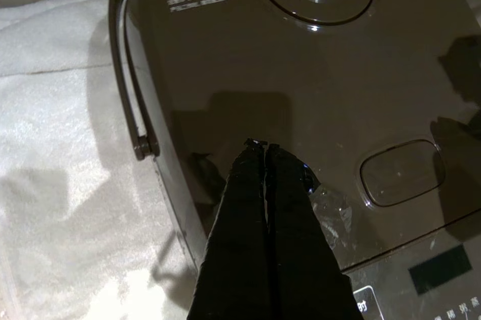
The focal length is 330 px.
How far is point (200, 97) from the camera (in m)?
0.19
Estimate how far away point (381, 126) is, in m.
0.19
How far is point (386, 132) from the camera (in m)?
0.19
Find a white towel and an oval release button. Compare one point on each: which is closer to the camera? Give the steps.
White towel: at (88, 261), depth ≈ 36.0 cm
Oval release button: at (402, 172), depth ≈ 19.1 cm
Comparison: 19.1 < 36.0
Answer: oval release button
